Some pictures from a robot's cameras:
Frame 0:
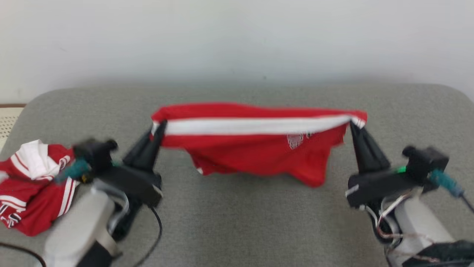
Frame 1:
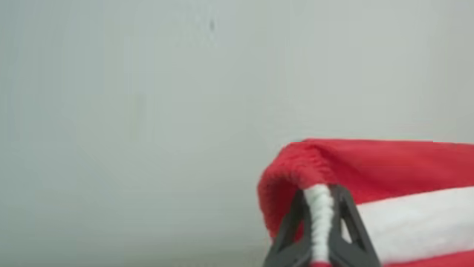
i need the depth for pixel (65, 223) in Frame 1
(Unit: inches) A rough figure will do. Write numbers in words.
Twenty inches

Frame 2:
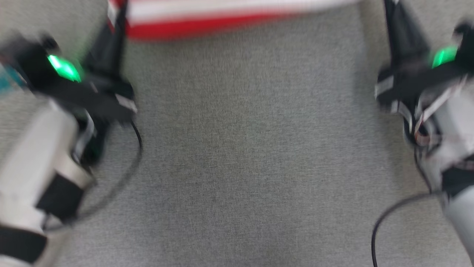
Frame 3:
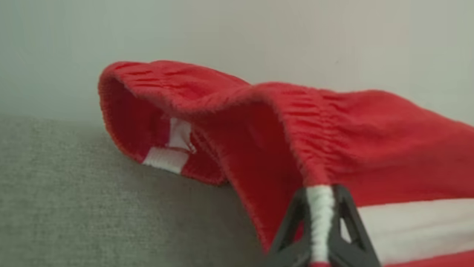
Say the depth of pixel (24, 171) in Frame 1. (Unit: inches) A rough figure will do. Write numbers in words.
Nineteen inches

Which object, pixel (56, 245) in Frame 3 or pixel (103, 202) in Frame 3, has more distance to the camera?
Pixel (103, 202) in Frame 3

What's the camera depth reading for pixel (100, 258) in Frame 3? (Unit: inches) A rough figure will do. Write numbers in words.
Four inches

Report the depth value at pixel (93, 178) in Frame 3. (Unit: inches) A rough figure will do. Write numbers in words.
Six inches

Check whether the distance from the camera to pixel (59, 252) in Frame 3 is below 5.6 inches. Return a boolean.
True

